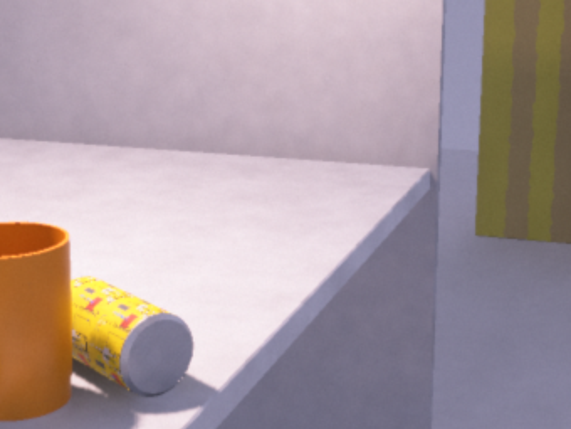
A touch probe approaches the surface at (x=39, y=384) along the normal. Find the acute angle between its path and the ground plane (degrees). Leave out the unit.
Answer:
4
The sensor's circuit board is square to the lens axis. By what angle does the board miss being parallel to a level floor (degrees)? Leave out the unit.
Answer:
75
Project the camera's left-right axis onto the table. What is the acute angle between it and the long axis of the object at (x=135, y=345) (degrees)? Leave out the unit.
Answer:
51
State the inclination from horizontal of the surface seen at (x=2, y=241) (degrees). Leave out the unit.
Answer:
89
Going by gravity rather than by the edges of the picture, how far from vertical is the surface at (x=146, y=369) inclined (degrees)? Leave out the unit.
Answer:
0
